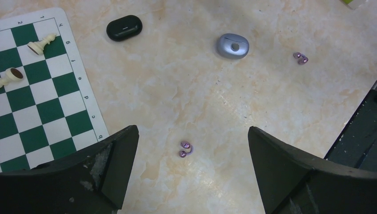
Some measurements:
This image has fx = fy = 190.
Is the gap between the fingertips and the chessboard at (53,69) smaller than 20cm? Answer yes or no.
No
